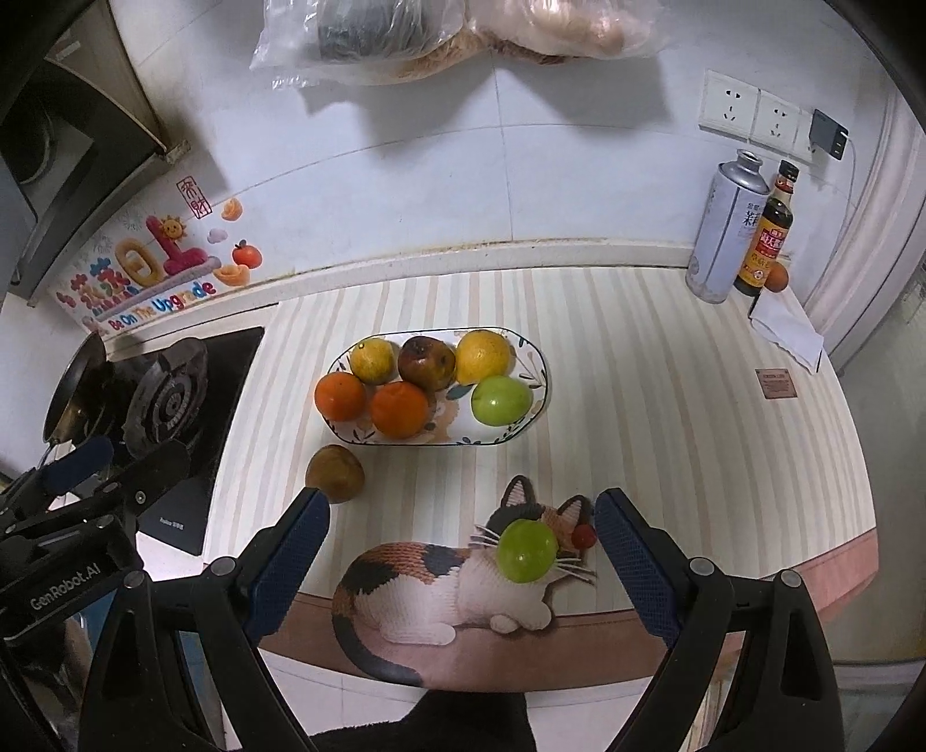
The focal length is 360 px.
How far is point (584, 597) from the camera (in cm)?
29.5
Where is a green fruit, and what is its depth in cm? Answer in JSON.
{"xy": [503, 400], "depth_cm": 36.1}
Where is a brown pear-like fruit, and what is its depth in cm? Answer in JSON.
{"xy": [426, 361], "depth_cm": 38.3}
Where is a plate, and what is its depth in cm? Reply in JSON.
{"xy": [455, 427], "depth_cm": 40.3}
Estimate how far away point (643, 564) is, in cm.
7.3
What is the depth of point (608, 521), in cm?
9.7
